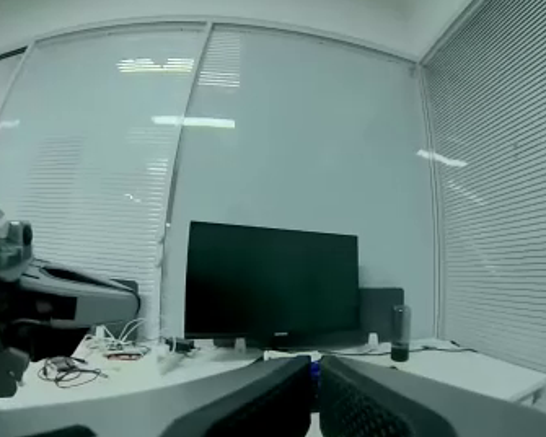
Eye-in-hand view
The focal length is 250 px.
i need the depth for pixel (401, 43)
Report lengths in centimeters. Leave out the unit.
125.1

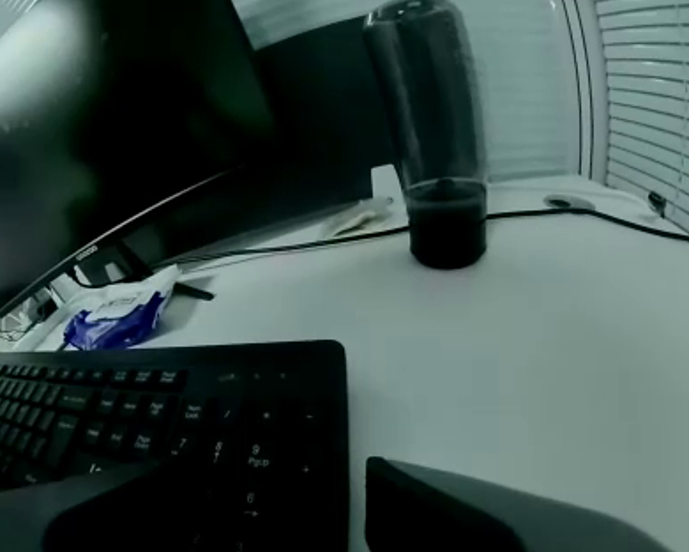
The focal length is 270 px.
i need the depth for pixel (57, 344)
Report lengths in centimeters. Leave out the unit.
29.9

